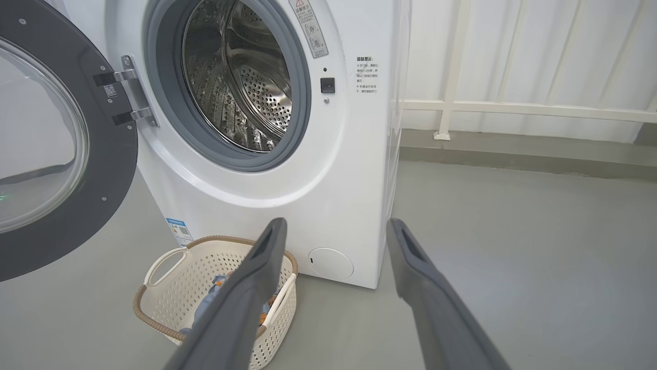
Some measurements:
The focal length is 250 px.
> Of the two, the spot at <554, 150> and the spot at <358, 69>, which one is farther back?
Comparing the spot at <554, 150> with the spot at <358, 69>, the object at greater depth is the spot at <554, 150>.
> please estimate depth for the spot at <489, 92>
Relative to the camera, the spot at <489, 92> sits at a depth of 1054 millimeters.
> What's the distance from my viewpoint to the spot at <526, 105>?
Seen from the camera, the spot at <526, 105> lies at a depth of 1005 millimeters.
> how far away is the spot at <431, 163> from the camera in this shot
The spot at <431, 163> lies at roughly 1123 millimeters from the camera.
